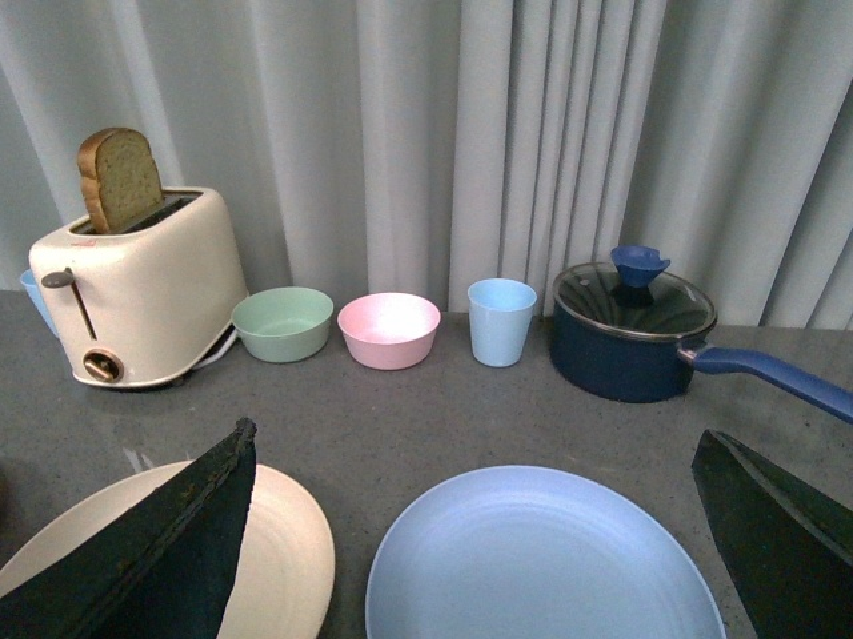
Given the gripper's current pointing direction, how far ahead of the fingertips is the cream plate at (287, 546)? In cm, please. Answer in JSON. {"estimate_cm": 17.5}
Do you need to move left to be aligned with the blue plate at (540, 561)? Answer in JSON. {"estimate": false}
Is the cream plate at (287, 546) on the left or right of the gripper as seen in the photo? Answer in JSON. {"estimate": "left"}
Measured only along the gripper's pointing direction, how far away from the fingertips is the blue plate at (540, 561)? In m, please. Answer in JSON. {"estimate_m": 0.171}
